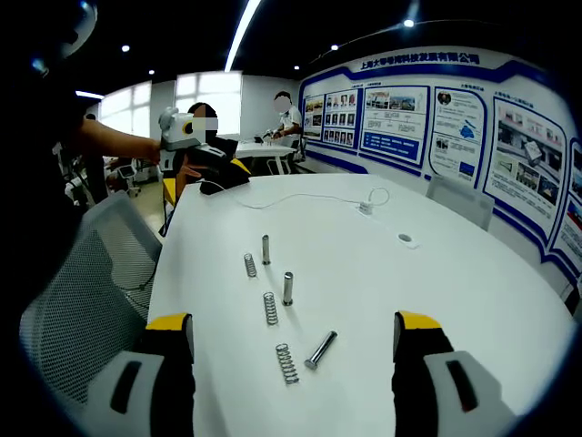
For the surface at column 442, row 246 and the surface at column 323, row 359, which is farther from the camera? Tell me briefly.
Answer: The farther one is the surface at column 442, row 246.
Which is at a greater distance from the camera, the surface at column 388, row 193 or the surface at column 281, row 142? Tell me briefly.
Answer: The surface at column 281, row 142 is the farther one.
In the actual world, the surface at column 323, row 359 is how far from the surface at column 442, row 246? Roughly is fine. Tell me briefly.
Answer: ~19 inches
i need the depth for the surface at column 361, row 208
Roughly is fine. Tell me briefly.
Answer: The depth is 23 inches.
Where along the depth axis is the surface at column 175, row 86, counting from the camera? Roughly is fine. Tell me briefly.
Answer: 115 inches or so.
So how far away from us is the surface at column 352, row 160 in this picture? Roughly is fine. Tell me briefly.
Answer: About 119 inches from the camera.
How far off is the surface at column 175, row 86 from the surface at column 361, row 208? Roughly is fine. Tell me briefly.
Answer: roughly 195 inches
